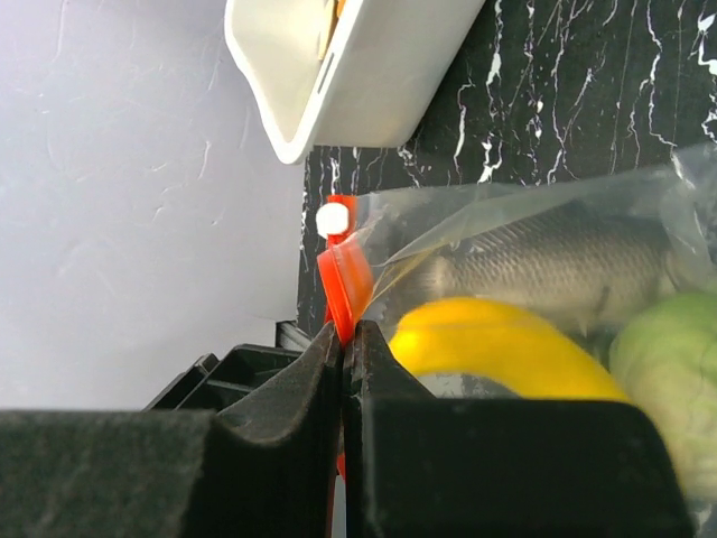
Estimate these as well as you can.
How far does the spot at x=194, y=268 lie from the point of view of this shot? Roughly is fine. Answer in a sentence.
Its depth is about 0.76 metres.
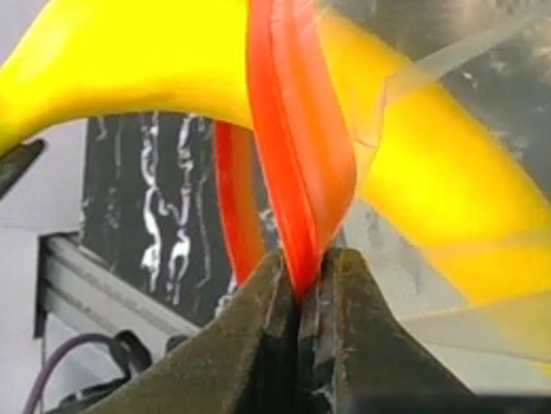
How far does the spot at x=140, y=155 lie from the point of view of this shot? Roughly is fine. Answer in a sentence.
Its depth is about 0.71 metres.
